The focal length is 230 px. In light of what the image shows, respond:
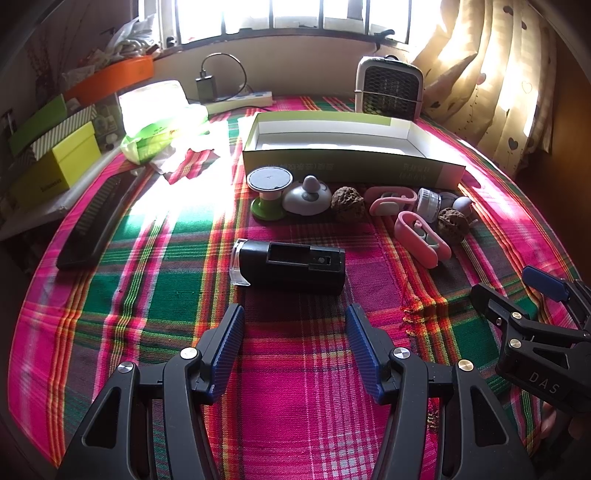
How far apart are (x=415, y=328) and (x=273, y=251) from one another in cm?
9.6

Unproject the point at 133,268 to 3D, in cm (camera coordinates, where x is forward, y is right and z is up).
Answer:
(14.6, -12.8, -1.3)

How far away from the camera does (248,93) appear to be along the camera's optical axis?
0.442 m

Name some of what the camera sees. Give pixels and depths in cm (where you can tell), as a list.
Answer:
- clear end cap (236, 264)
- green-and-grey spool-shaped stand (269, 192): 15.4 cm

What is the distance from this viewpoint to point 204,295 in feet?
0.437

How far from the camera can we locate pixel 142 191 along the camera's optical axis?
0.218 metres

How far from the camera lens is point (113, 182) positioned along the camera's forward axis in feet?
0.725

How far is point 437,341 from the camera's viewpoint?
4.30 inches

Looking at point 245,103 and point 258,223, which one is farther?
point 245,103

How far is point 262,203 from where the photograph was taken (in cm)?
17.3

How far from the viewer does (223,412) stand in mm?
88

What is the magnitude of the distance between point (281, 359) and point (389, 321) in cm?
6.5

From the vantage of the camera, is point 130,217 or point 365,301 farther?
point 130,217

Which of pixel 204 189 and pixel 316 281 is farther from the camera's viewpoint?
pixel 204 189

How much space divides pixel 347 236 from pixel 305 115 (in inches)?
8.47

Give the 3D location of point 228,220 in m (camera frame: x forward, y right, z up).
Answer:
(0.178, -0.054, 0.025)

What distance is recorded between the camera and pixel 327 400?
0.307 feet

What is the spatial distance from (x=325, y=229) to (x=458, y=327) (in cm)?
12.1
